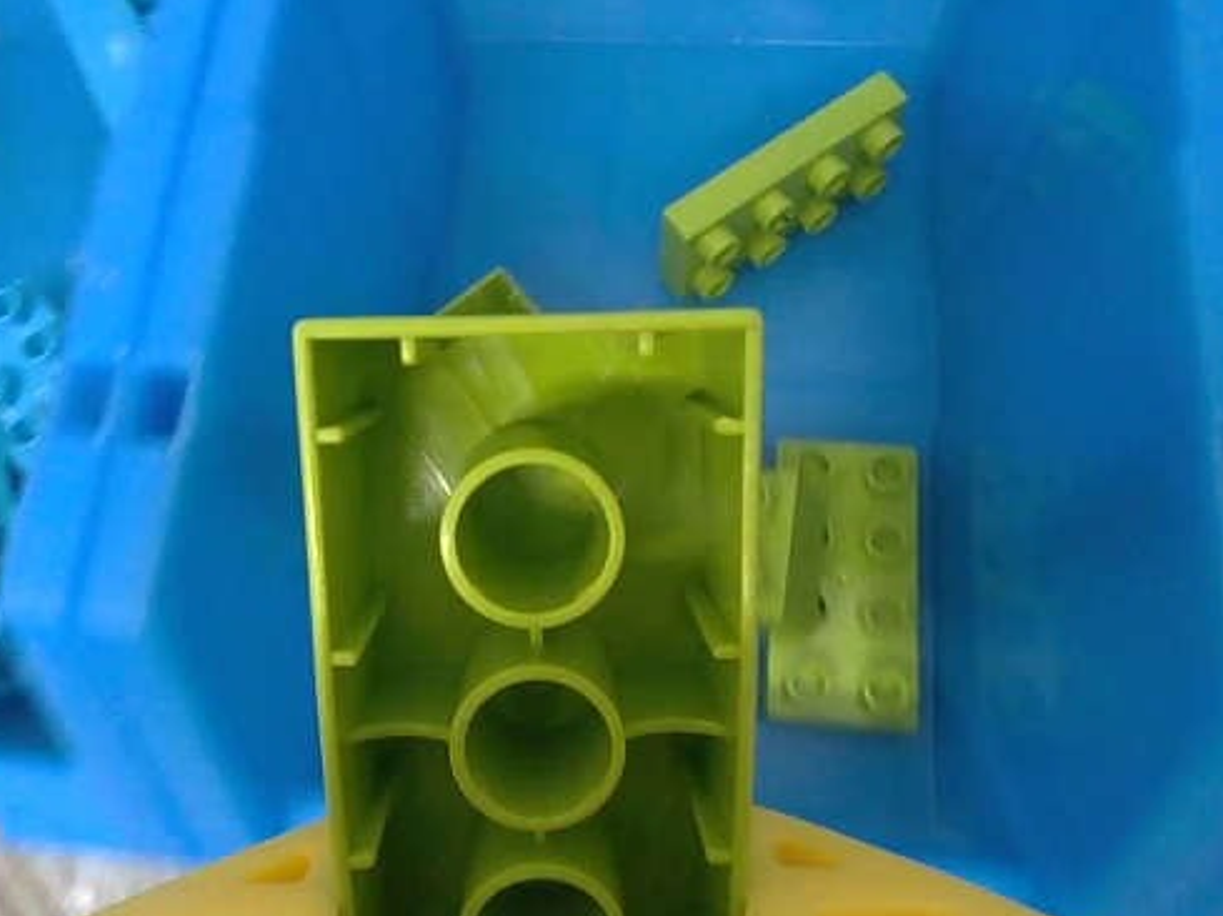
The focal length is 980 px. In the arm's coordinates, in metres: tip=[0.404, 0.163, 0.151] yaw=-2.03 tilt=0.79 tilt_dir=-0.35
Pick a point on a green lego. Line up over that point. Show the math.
Green lego: pixel (794, 181)
Spot straight below the gripper: (539, 866)
Error right in the picture ~ 0.052 m
Error up in the picture ~ 0.146 m
Picture right, in the arm's axes = (cos(yaw), sin(yaw)) = (cos(-2.03), sin(-2.03)) = (-0.443, -0.896)
Picture up, in the arm's axes = (-sin(yaw), cos(yaw)) = (0.896, -0.443)
Move = error right * picture right + error up * picture up = 0.052 * (-0.443, -0.896) + 0.146 * (0.896, -0.443) = (0.108, -0.111) m
Goal = tip + move = (0.404, 0.163) + (0.108, -0.111) = (0.512, 0.052) m
Distance to move = sqrt(0.108**2 + (-0.111)**2) = 0.155 m
Lined up before the move (within 0.02 m)? 0.155 >= 0.02, so no
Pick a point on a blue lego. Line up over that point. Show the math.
Blue lego: pixel (101, 6)
Spot straight below the gripper: (539, 866)
Error right in the picture ~ -0.123 m
Error up in the picture ~ 0.213 m
Picture right, in the arm's axes = (cos(yaw), sin(yaw)) = (cos(-2.03), sin(-2.03)) = (-0.443, -0.896)
Picture up, in the arm's axes = (-sin(yaw), cos(yaw)) = (0.896, -0.443)
Move = error right * picture right + error up * picture up = -0.123 * (-0.443, -0.896) + 0.213 * (0.896, -0.443) = (0.245, 0.016) m
Goal = tip + move = (0.404, 0.163) + (0.245, 0.016) = (0.649, 0.179) m
Distance to move = sqrt(0.245**2 + 0.016**2) = 0.246 m
Lined up before the move (within 0.02 m)? 0.246 >= 0.02, so no
